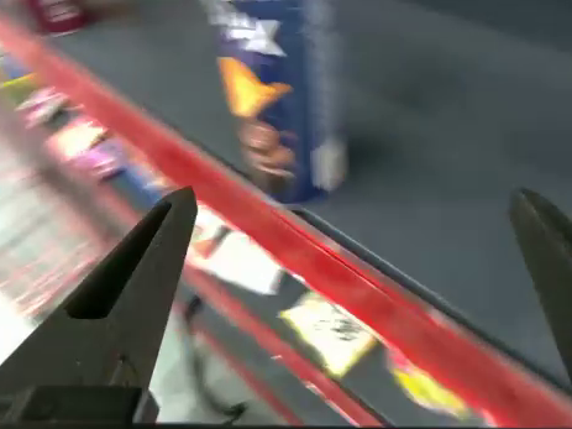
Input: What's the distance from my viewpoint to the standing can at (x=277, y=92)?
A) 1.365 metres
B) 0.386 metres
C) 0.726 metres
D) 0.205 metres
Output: D
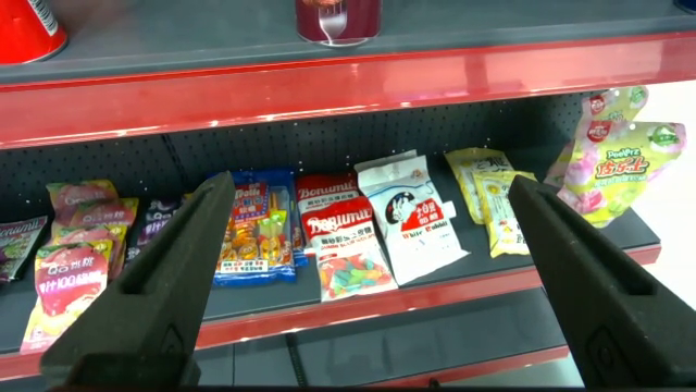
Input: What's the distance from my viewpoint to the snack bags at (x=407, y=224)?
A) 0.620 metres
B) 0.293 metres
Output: A
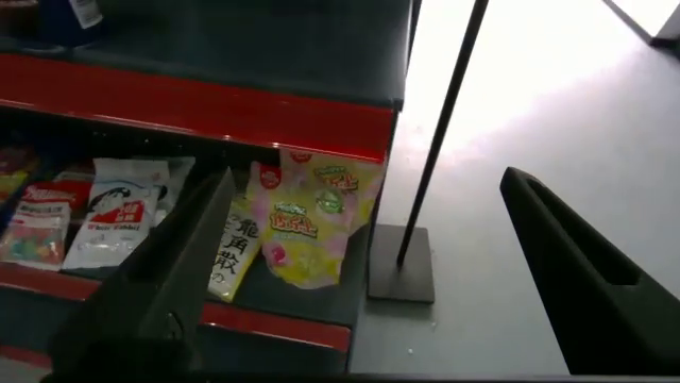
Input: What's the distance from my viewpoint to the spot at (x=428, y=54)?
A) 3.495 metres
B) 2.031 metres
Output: B
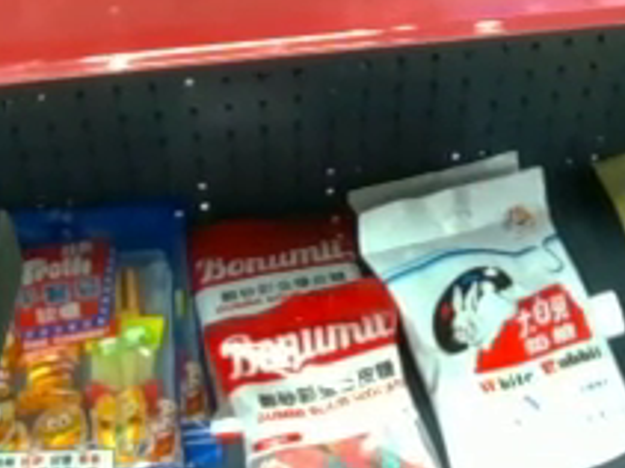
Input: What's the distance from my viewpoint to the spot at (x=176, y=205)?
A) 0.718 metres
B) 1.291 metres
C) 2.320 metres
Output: A
